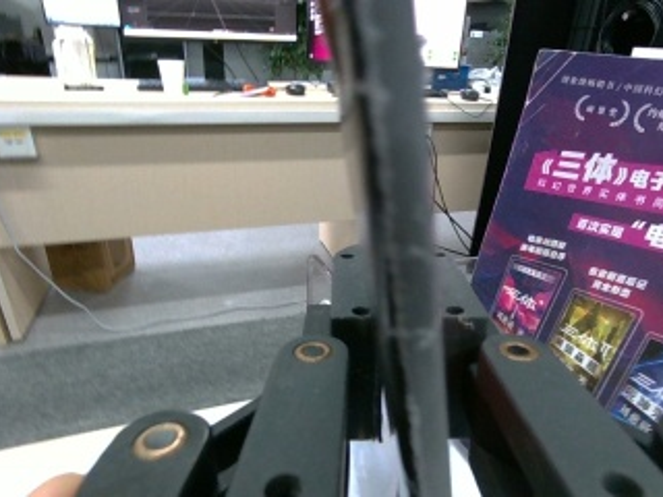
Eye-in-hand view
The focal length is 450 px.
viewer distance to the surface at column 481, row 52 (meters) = 3.84
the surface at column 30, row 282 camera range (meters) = 1.55
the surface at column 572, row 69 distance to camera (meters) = 0.25
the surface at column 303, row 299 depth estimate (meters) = 1.79
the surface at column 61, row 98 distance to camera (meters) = 1.25
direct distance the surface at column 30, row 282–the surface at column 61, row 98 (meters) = 0.66
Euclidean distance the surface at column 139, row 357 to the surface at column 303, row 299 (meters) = 0.62
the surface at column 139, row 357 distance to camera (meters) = 1.43
